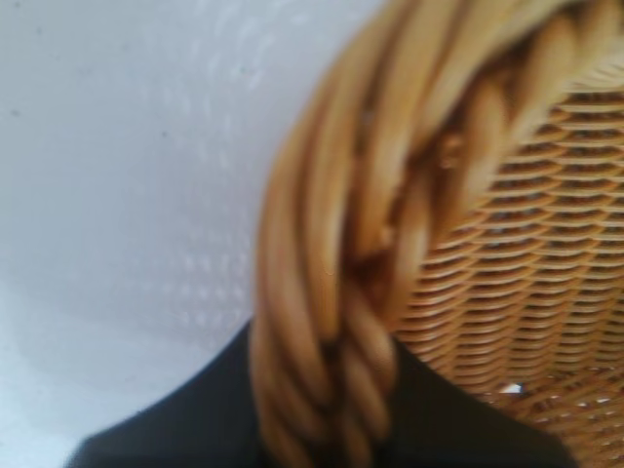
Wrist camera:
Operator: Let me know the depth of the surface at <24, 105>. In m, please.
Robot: about 0.112 metres
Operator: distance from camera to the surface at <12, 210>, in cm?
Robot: about 12.0 centimetres
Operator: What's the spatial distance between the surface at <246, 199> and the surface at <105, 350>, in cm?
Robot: about 6.0 centimetres
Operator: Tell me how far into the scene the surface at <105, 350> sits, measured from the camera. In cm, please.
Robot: about 14.4 centimetres
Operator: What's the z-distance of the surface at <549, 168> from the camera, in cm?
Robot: about 15.3 centimetres
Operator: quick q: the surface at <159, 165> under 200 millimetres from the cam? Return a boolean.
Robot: true
